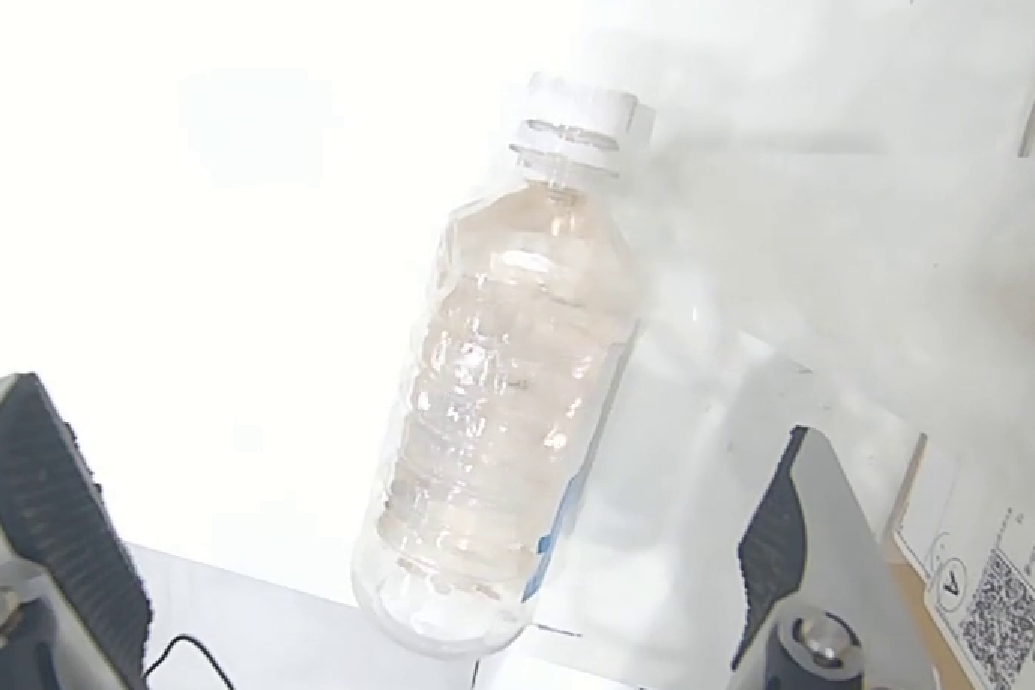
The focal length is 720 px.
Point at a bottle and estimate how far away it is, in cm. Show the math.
Location: (535, 290)
Opposite edges: (435, 654), (593, 89)
Span in the image = √((593 - 435)² + (654 - 89)²) = 587 px
Physical span ≈ 17.4 cm
Distance from the camera = focal length × physical span / span in the image = 720 × 17.4 / 587 = 21.3 cm
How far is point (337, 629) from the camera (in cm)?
115.9
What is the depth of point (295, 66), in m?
0.241
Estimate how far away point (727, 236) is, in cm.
22.5
